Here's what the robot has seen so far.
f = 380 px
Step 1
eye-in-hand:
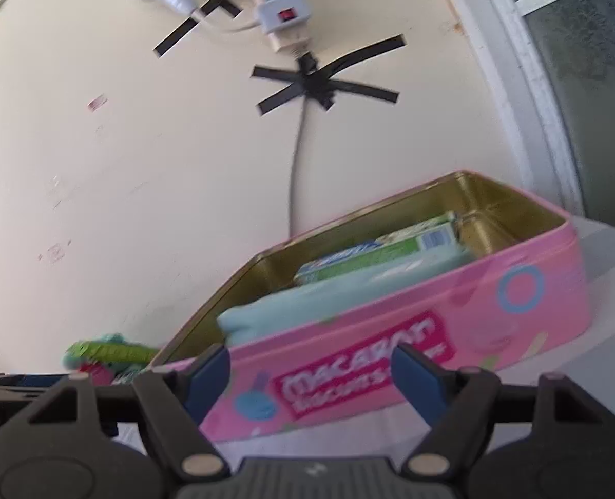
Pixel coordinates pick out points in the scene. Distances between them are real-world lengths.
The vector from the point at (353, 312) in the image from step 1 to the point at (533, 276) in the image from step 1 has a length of 10.1 centimetres.
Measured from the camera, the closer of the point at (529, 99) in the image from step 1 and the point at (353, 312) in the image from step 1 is the point at (353, 312) in the image from step 1.
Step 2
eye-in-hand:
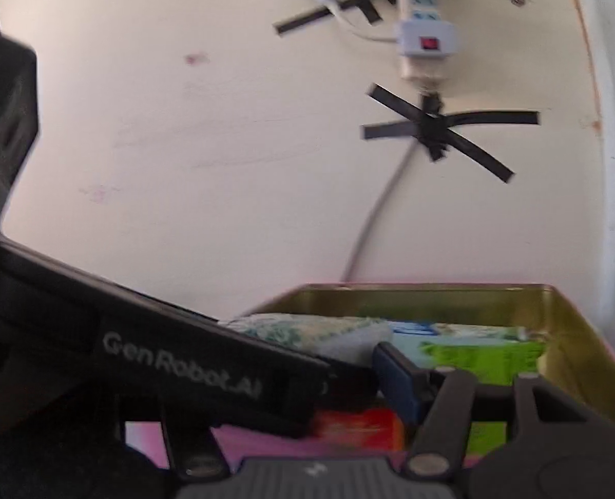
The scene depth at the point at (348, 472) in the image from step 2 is 5.4 centimetres.
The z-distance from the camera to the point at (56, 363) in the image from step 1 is 60.2 centimetres.
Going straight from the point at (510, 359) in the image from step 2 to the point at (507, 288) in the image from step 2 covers 19.5 centimetres.
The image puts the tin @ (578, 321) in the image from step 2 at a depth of 26.6 centimetres.
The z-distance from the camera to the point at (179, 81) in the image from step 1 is 49.5 centimetres.
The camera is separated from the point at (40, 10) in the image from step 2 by 49.3 centimetres.
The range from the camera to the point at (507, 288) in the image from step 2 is 38.1 centimetres.
